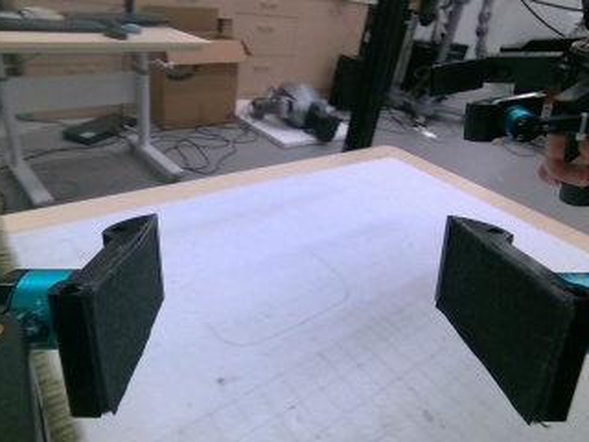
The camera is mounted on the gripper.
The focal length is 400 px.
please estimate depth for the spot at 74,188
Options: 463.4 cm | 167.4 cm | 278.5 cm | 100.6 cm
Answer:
167.4 cm
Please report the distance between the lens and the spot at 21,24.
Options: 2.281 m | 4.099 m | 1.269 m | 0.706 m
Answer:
1.269 m
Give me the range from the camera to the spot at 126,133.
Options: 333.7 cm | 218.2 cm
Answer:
218.2 cm
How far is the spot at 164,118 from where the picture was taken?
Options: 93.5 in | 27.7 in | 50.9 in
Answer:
93.5 in
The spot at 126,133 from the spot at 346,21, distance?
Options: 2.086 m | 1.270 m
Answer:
2.086 m
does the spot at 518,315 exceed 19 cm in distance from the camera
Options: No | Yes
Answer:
No
